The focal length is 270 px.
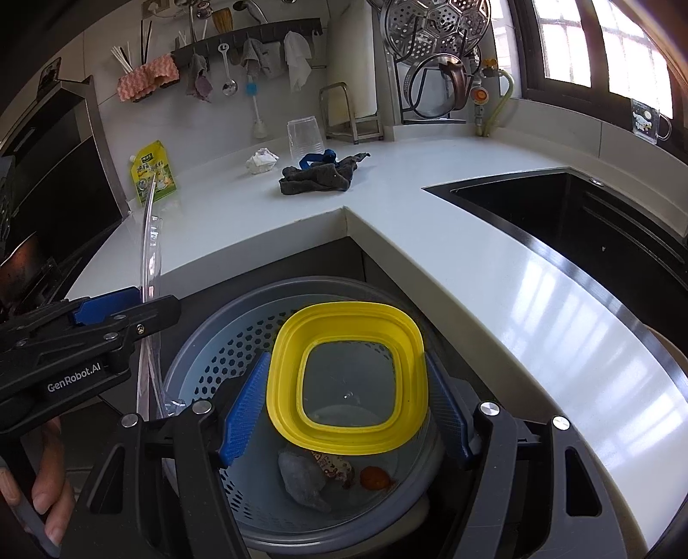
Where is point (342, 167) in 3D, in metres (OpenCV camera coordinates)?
(-0.004, -0.160, 0.309)

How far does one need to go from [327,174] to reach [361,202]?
0.203 feet

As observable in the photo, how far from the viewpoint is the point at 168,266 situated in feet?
0.77

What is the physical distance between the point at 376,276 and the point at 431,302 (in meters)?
0.15

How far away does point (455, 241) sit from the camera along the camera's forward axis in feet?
0.62

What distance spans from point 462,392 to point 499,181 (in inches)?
12.59

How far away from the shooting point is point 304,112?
65.1 centimetres

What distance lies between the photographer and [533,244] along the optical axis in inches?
6.77

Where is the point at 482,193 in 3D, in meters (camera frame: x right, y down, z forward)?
(0.173, -0.126, 0.285)

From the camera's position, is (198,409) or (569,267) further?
(569,267)

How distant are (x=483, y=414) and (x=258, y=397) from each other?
0.278ft

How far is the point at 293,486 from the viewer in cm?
28.5

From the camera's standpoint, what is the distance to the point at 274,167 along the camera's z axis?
49.6 centimetres

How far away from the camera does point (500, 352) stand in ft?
0.38

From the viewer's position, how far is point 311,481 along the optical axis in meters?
0.29

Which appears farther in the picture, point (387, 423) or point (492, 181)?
point (492, 181)

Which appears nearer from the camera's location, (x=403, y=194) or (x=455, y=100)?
(x=403, y=194)

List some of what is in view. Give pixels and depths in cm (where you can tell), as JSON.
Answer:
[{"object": "crumpled tissue", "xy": [261, 161], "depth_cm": 44.7}, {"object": "yellow-rimmed lid", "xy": [346, 379]}, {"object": "perforated bin", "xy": [224, 344], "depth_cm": 27.9}]
